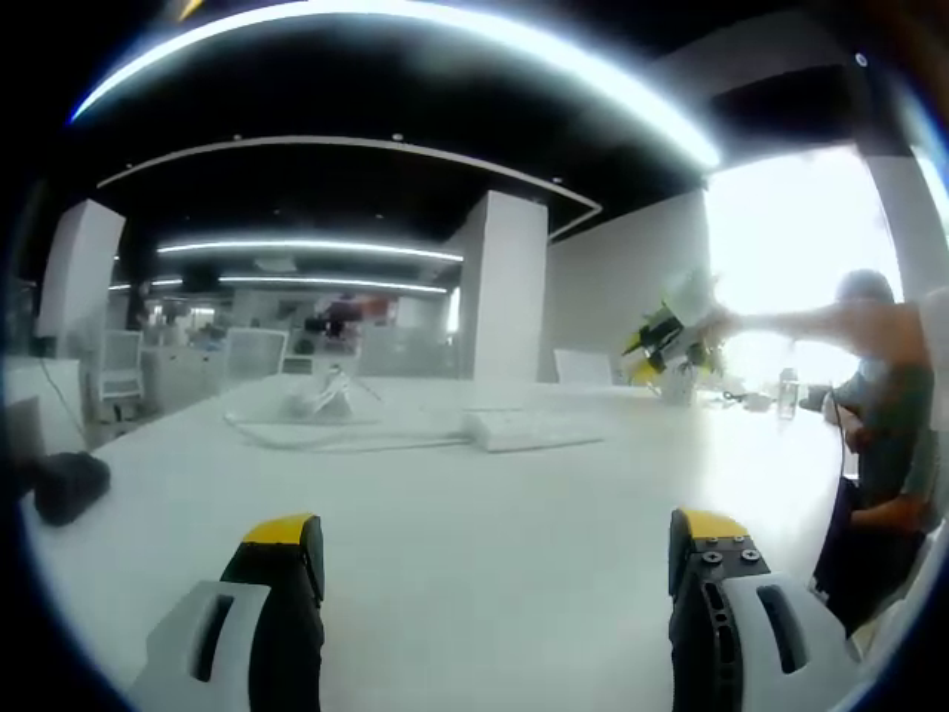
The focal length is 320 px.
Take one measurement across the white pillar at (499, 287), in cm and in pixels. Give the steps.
Actual span ≈ 80.9 cm
Endpoints: (461, 287), (543, 287)
Span in the image = 543 - 461 = 82 px
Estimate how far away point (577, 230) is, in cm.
292.3
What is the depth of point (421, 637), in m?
0.10
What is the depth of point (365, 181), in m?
2.62
